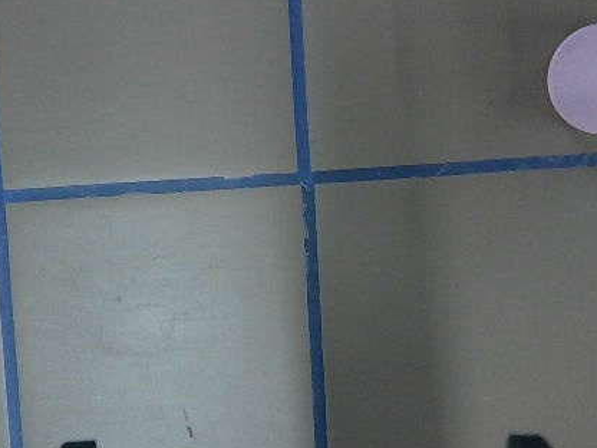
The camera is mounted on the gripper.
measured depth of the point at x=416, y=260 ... 525 mm
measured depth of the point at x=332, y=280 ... 522 mm
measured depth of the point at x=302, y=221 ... 518 mm
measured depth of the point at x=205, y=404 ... 524 mm
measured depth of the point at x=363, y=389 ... 530 mm
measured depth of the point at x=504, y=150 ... 522 mm
